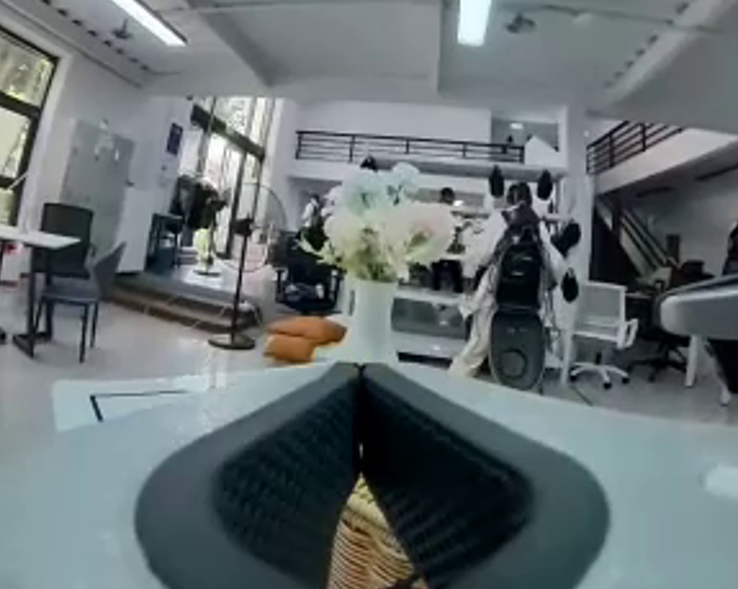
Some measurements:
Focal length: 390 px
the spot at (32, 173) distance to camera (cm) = 323
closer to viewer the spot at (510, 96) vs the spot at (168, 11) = spot at (168, 11)
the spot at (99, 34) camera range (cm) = 308
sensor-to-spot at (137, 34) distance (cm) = 306
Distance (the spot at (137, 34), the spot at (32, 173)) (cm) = 190
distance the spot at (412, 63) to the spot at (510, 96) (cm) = 111
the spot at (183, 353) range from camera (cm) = 299
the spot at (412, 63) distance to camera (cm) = 336
